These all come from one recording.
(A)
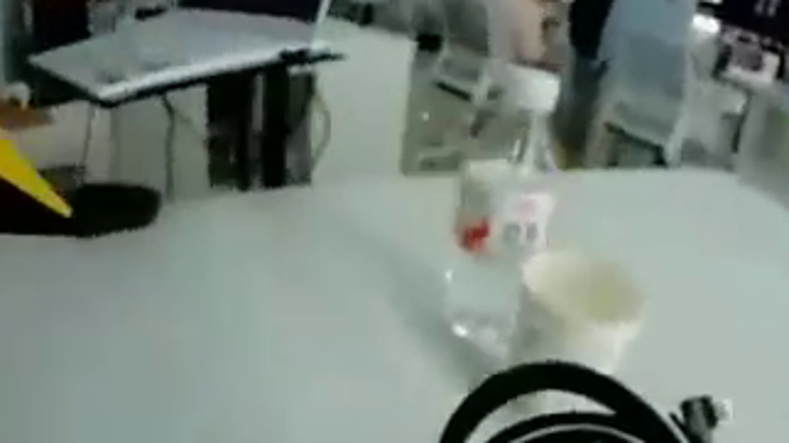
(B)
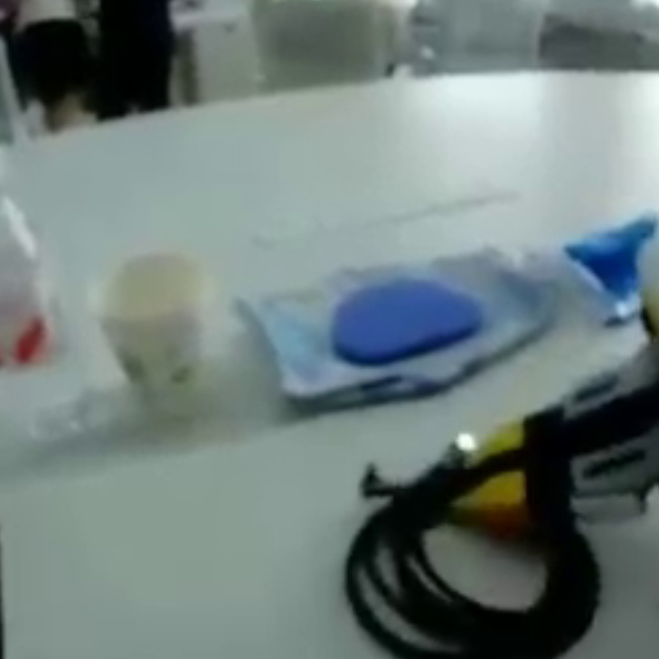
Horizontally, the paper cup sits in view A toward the right.
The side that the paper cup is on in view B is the left.
